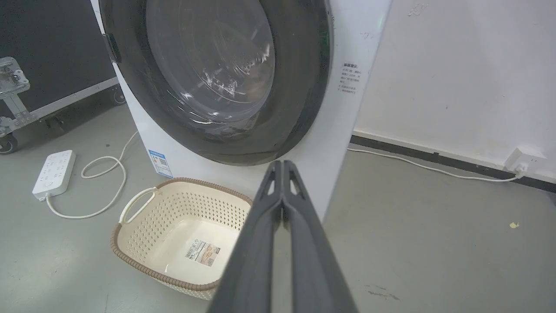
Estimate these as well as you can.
Operator: Estimate the distance between the camera and the surface at (197, 258).
[A] 7.0 cm [B] 28.4 cm [C] 14.1 cm [D] 57.3 cm
Robot: D
Operator: Range to the door near (208, 74)?
[A] 488.1 cm [B] 106.3 cm [C] 227.8 cm [D] 49.6 cm
Robot: D
Operator: Which object lies further away from the lens, the surface at (361, 72) or the surface at (426, 282)?
[A] the surface at (426, 282) [B] the surface at (361, 72)
Robot: A
Operator: Tell me the distance between the surface at (197, 258) and the door near (208, 74).
[A] 48.2 cm [B] 91.4 cm
Robot: A
Operator: How far from the camera would you say the surface at (451, 19) is?
[A] 64.5 cm [B] 122.9 cm [C] 17.8 cm [D] 33.8 cm
Robot: A
Operator: Are the camera and the surface at (190, 72) separated by more than 110 cm?
[A] No [B] Yes
Robot: A
Operator: How far is the surface at (223, 148) from me, looking through this camera?
[A] 92.0 cm [B] 26.8 cm [C] 49.7 cm
Robot: C
Operator: What distance is the surface at (335, 176) from the camera at?
[A] 71.7 cm [B] 161.5 cm [C] 47.8 cm [D] 107.6 cm
Robot: C
